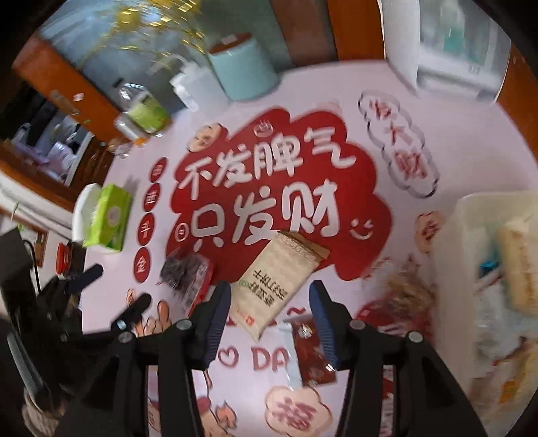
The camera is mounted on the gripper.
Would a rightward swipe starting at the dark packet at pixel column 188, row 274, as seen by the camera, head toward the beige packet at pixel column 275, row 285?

Yes

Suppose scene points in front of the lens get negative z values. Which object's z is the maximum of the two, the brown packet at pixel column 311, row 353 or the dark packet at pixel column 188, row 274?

The brown packet

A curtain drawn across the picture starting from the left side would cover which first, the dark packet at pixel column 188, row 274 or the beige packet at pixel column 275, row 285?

The dark packet

